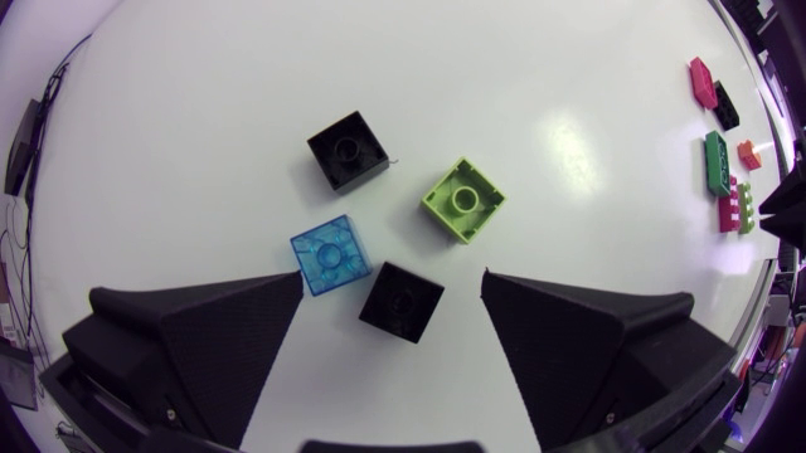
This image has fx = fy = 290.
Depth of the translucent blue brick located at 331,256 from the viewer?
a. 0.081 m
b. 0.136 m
b
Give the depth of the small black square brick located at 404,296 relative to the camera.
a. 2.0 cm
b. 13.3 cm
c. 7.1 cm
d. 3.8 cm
b
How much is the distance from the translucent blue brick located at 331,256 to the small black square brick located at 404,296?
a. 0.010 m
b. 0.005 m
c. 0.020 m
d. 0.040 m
d
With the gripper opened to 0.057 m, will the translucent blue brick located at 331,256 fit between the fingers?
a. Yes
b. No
a
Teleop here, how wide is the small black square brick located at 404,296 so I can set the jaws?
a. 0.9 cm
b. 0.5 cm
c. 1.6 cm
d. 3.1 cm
d
